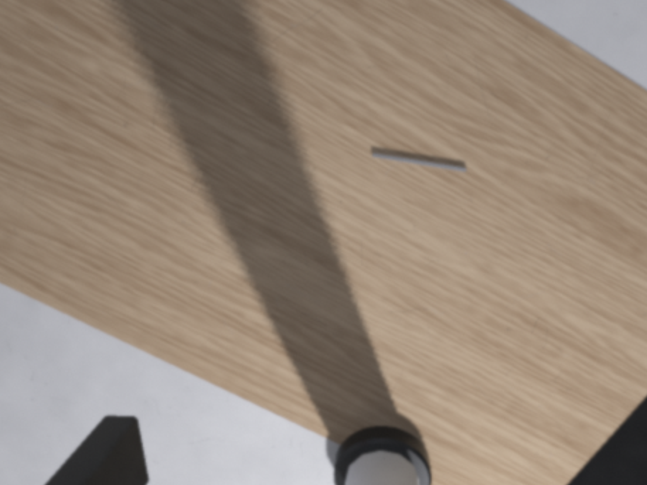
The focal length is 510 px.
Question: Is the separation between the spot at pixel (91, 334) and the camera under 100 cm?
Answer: yes

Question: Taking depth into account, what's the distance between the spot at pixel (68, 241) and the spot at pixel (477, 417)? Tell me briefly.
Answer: Between the spot at pixel (68, 241) and the spot at pixel (477, 417), the distance is 38.0 cm.

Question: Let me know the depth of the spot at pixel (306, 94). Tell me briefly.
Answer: The spot at pixel (306, 94) appears at a camera distance of 37.6 cm.

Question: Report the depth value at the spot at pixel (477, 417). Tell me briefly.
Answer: From the lens, the spot at pixel (477, 417) is about 44.4 cm away.

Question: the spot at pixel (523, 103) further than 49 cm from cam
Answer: no

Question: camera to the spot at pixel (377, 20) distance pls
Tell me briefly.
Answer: From the lens, the spot at pixel (377, 20) is about 35.5 cm away.

